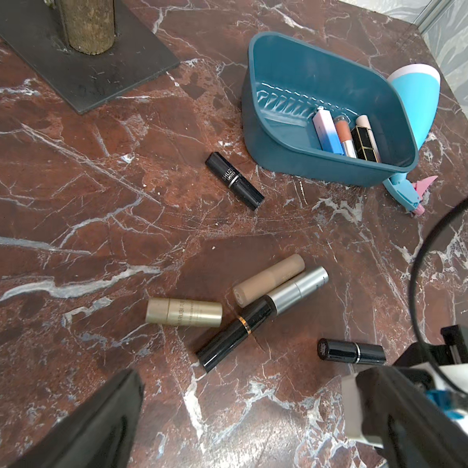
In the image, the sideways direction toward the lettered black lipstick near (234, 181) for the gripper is left.
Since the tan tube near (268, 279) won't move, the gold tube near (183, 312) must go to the right in the image to meet it.
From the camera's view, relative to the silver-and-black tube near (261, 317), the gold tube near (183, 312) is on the left.
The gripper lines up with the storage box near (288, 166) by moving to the right.
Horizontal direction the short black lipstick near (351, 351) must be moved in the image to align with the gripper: left.
